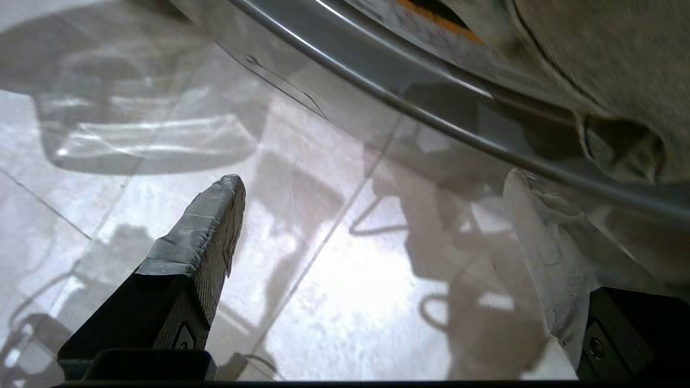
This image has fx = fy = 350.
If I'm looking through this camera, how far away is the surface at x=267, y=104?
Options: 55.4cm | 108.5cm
55.4cm
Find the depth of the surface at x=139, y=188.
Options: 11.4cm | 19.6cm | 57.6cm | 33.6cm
57.6cm
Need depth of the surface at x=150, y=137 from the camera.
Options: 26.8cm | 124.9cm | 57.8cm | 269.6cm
57.8cm
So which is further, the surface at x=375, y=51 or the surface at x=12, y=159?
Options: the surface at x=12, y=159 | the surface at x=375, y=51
the surface at x=12, y=159
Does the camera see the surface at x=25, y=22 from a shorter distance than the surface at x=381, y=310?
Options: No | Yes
No
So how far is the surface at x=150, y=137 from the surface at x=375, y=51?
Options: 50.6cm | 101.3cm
50.6cm
